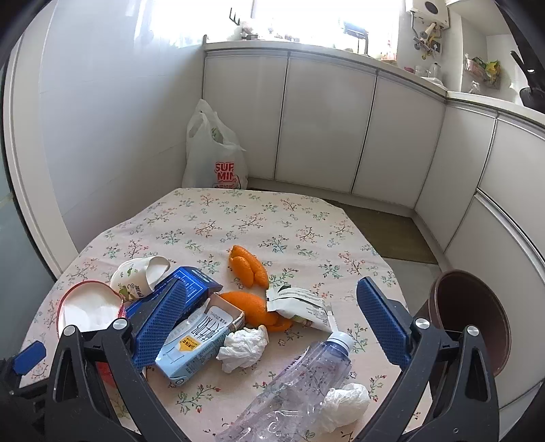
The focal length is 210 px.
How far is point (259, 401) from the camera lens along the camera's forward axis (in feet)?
0.525

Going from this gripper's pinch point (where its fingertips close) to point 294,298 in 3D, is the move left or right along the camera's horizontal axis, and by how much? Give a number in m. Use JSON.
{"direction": "right", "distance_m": 0.026}

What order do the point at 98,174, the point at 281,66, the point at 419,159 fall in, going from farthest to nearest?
the point at 419,159
the point at 281,66
the point at 98,174

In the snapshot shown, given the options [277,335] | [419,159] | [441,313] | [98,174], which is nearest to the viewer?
[277,335]

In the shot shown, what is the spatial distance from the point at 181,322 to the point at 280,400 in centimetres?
14.5

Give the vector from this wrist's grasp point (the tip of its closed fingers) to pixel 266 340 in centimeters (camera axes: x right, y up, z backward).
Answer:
(-0.8, -10.1, -8.6)

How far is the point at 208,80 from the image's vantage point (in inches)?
31.85

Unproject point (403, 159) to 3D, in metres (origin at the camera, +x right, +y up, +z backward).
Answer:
(0.659, 0.314, -0.875)

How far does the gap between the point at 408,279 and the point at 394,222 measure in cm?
42.4

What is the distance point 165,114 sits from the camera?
64.7 centimetres

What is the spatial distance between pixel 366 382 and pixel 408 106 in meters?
1.060

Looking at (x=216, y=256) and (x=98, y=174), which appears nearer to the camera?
(x=216, y=256)

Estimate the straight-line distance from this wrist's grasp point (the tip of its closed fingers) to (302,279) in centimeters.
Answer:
20.8

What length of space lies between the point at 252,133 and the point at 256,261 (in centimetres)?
79.0

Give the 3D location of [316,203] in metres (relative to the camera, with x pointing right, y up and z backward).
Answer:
(0.116, 0.049, -0.542)

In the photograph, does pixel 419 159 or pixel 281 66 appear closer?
pixel 281 66

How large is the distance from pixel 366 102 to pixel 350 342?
949 millimetres

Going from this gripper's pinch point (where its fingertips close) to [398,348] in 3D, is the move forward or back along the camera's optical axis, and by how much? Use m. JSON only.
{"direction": "back", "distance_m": 0.070}

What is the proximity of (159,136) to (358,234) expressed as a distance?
2.421 feet

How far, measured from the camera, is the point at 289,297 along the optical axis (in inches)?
10.07

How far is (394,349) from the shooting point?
0.201ft

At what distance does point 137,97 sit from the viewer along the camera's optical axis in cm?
47.3

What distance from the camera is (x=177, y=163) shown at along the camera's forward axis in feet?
2.692

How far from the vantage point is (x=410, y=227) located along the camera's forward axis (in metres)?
0.981

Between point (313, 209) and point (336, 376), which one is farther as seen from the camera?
point (313, 209)

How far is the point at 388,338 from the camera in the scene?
0.068m

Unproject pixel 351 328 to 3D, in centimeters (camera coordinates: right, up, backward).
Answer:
(10.9, -14.9, -25.1)
